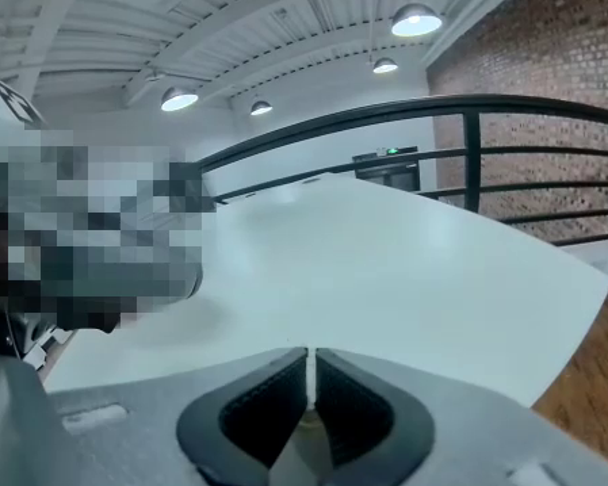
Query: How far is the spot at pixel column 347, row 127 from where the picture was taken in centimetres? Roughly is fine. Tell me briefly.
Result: I'd say 79 centimetres.
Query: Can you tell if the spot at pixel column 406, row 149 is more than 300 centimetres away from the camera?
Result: yes
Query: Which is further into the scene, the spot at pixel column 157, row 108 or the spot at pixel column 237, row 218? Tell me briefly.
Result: That would be the spot at pixel column 157, row 108.
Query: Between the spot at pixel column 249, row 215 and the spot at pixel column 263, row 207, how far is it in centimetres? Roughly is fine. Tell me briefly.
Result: Approximately 5 centimetres.
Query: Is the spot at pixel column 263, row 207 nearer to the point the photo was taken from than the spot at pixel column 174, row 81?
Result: yes
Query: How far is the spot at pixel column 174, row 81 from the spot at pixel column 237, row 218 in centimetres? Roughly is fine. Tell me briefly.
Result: Roughly 459 centimetres in a straight line.
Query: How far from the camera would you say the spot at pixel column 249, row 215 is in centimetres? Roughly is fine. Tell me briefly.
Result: It's 50 centimetres away.
